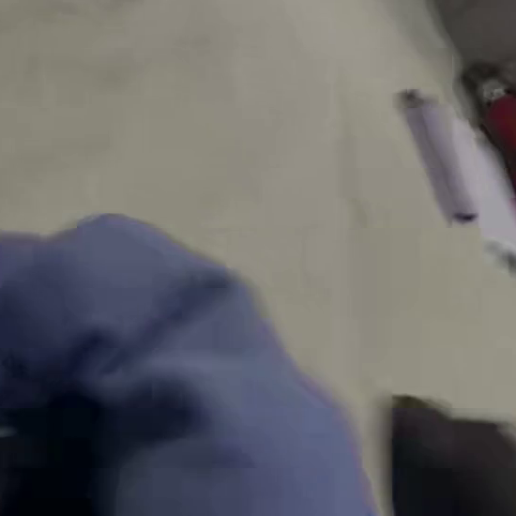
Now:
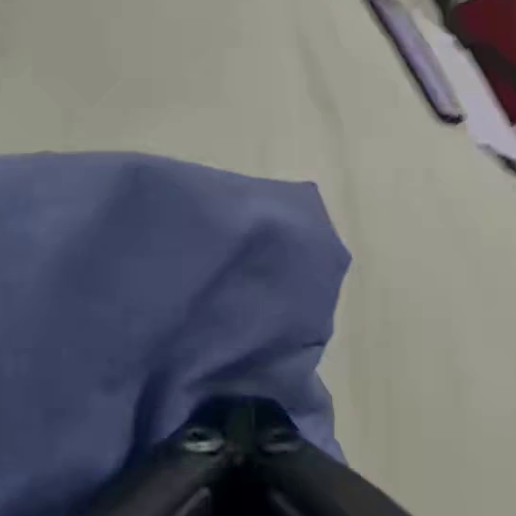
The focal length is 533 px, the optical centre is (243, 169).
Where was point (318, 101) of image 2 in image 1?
[353, 197]
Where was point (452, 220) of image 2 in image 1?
[455, 310]
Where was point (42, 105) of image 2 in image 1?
[148, 193]
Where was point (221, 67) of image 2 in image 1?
[280, 164]
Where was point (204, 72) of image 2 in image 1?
[267, 169]
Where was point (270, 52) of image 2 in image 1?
[318, 150]
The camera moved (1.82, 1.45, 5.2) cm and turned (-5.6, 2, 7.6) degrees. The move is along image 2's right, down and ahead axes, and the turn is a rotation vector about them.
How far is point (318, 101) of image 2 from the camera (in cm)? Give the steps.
Same point in image 1: (353, 197)
Lens distortion: small
With the camera's turn undone = (353, 197) rotated by (5.6, -2, -7.6) degrees = (333, 132)
Shift in y = 132 - 101 = 31 px
Pixels from centre = 132 - 169 = -37 px
Depth = (focal length * move down - pixels from centre * move ahead) / shift = (533 * 1.45 - (-37) * 5.2) / 31 = (772.85 - (-192.4)) / 31 = 965.25 / 31 = 31.1 cm
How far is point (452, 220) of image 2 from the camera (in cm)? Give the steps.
Same point in image 1: (455, 310)
Lens distortion: too large to triangulate
Estimated depth: about 37.2 cm
